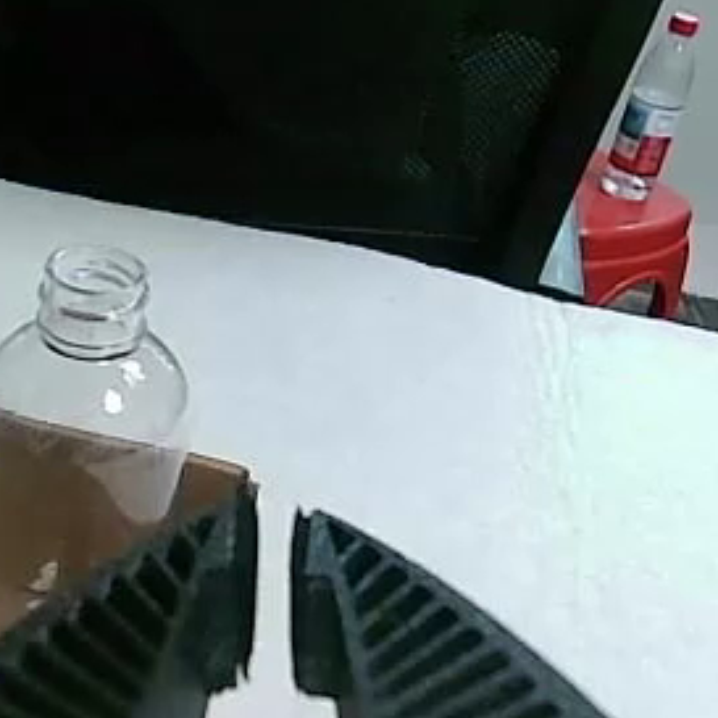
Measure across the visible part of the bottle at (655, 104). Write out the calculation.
Real span ≈ 21.6 cm
Endpoints: (623, 199), (687, 15)
Span in the image = √((687 − 623)² + (199 − 15)²) = 195 px
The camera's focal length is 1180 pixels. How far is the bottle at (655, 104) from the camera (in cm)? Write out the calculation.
Depth = focal length × real span ÷ span in the image = 1180 × 21.6 ÷ 195 = 130.7 cm
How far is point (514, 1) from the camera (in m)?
0.547
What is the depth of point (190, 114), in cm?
60.9
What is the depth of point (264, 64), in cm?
58.3
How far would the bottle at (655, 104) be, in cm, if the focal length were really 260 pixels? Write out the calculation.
Depth = focal length × real span ÷ span in the image = 260 × 21.6 ÷ 195 = 28.8 cm
